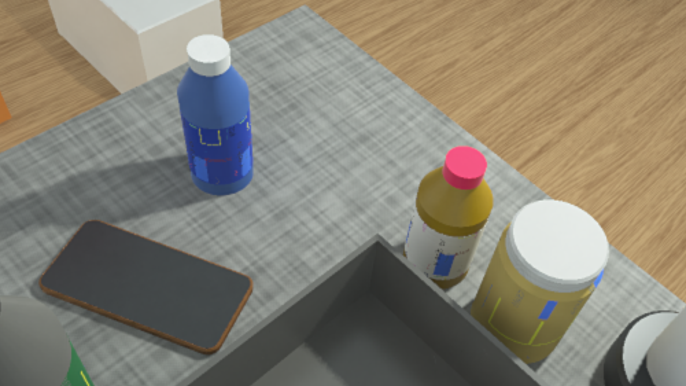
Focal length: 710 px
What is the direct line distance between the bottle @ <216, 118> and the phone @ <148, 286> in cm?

13.8 centimeters

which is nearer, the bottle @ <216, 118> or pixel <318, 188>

the bottle @ <216, 118>

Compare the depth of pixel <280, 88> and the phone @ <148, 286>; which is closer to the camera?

the phone @ <148, 286>

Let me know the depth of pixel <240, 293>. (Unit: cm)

56.3 centimeters

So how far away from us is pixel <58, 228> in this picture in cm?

60.1 centimeters

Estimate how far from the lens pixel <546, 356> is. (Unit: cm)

54.5 centimeters

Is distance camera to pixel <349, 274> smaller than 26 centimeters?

no

